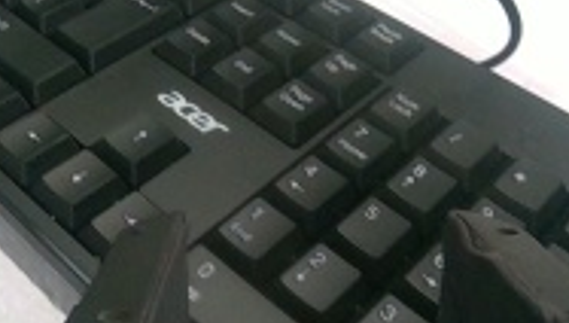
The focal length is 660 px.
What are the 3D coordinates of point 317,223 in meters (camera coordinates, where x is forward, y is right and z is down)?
(0.155, 0.008, 0.015)

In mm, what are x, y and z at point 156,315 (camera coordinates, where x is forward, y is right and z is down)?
(75, -15, 18)

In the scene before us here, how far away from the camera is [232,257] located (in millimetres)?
146

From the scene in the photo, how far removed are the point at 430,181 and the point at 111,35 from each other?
100 mm

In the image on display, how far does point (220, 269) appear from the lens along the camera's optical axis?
0.141 meters

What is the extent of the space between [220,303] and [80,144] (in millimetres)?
61

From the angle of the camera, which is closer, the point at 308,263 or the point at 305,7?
the point at 308,263

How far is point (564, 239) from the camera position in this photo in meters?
0.157

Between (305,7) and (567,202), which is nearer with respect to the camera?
(567,202)

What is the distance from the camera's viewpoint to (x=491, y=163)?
0.566ft

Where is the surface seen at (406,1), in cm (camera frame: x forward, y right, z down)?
(25.7, 4.5, -5.9)

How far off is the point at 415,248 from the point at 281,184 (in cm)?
3.5

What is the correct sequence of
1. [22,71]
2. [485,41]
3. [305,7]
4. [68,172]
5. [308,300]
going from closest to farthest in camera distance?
[308,300]
[68,172]
[22,71]
[305,7]
[485,41]

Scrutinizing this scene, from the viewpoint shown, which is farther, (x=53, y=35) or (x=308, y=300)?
(x=53, y=35)

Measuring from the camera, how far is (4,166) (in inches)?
6.35

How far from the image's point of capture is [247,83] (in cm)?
18.3

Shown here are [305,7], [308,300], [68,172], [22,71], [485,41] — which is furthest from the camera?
[485,41]

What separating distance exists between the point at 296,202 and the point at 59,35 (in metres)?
0.091

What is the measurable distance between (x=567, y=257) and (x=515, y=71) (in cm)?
9.5

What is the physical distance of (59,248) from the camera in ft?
0.482

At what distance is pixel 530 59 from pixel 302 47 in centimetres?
9.2

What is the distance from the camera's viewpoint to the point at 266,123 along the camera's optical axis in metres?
0.179

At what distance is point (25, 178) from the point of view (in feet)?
0.517
